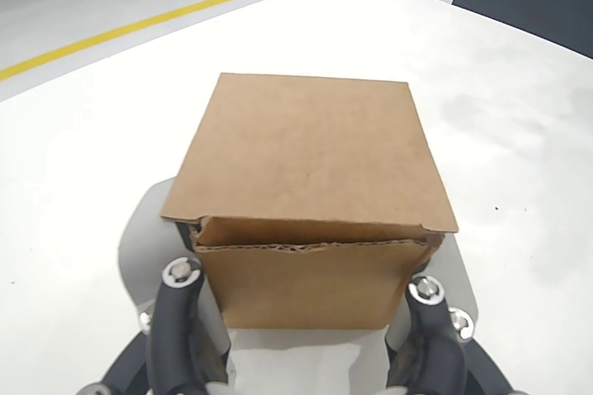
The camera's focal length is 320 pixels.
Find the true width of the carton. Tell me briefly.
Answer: Looks like 86 millimetres.
